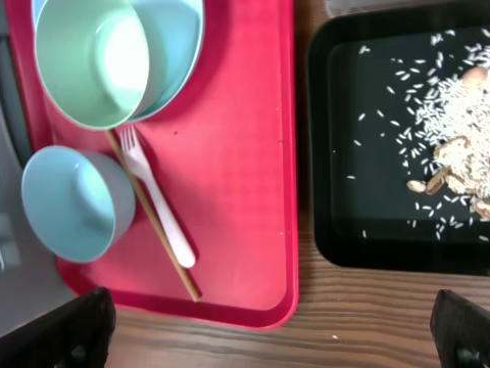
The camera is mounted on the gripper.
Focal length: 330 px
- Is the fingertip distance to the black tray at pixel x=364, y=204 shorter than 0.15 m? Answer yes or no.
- No
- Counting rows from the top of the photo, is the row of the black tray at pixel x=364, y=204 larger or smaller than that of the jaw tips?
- Smaller
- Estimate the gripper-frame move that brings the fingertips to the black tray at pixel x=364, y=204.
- Right: 0.079 m, then down: 0.065 m, then forward: 0.183 m
